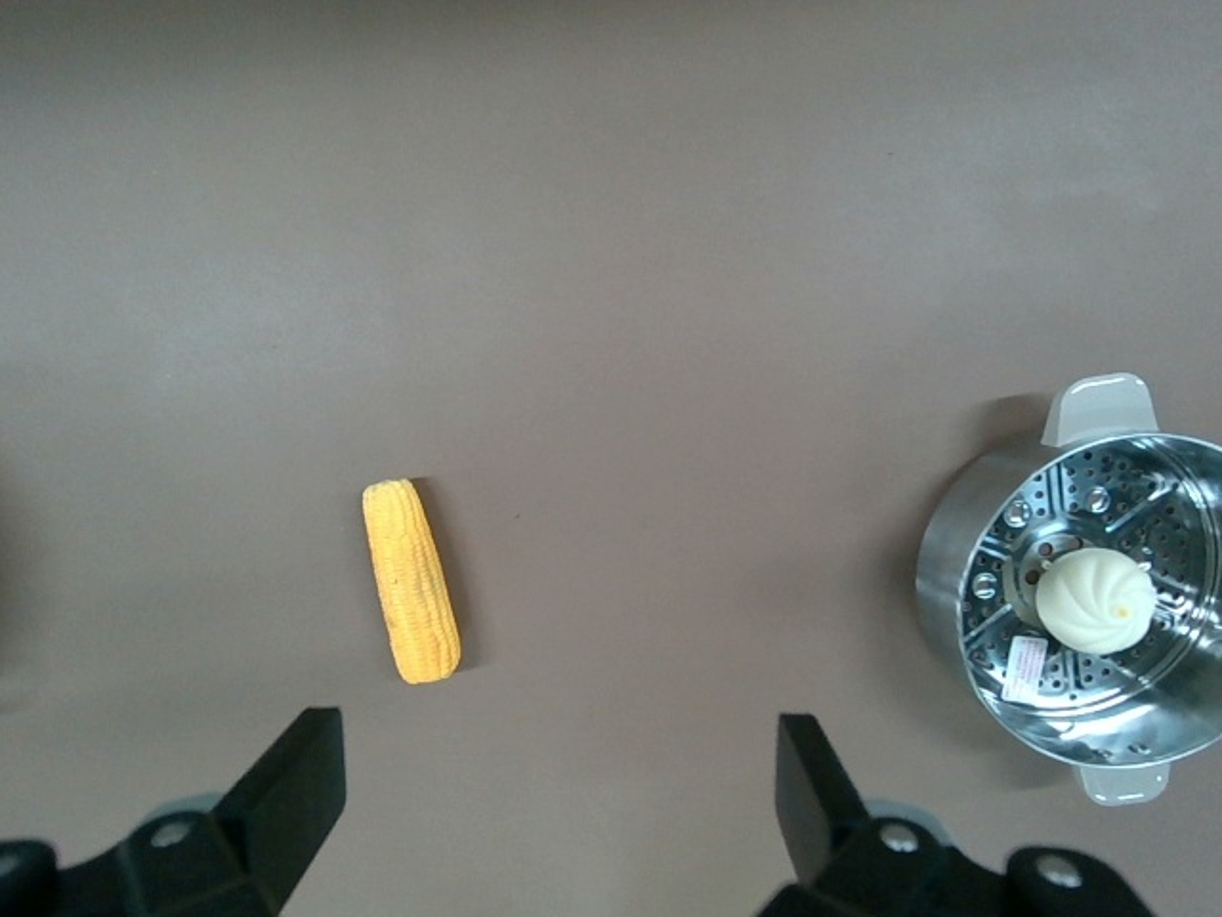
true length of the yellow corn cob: 153 millimetres
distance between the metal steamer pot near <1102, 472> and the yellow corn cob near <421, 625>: 525 millimetres
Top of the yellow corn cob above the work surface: 46 millimetres
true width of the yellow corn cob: 46 millimetres
